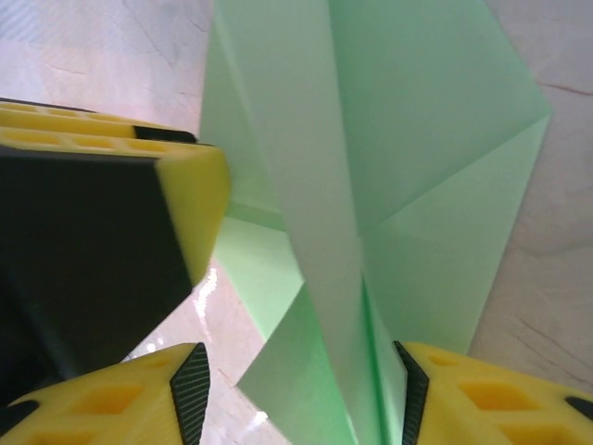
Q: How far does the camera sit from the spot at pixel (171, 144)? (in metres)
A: I'd say 0.10 metres.
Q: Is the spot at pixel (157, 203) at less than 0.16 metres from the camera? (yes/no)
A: Yes
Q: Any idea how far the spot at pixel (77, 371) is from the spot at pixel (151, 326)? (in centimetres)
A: About 2 centimetres, straight-line.
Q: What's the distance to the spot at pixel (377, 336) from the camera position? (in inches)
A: It's roughly 4 inches from the lens.
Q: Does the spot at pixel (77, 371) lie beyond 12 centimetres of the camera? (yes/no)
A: No
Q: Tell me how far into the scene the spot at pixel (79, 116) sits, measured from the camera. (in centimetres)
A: 11 centimetres from the camera.
